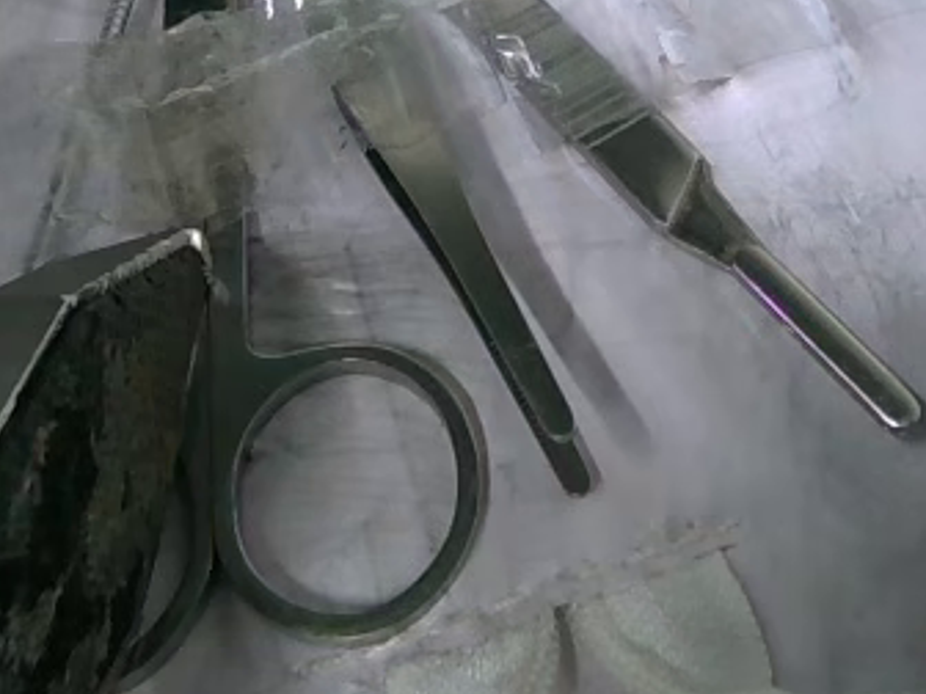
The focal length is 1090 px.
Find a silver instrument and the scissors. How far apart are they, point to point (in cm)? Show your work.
Silver instrument: pixel (660, 172), depth ≈ 11.0 cm
Scissors: pixel (243, 384), depth ≈ 9.8 cm
Difference in the image plane ≈ 4.4 cm
Depth difference = 11.0 - 9.8 = 1.2 cm
Straight-line distance = sqrt(difference in the image plane^2 + depth difference^2) = sqrt(4.4^2 + 1.2^2) = 4.6 cm
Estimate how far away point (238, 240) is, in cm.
10.9
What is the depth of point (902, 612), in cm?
8.2
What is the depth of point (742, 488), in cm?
8.9
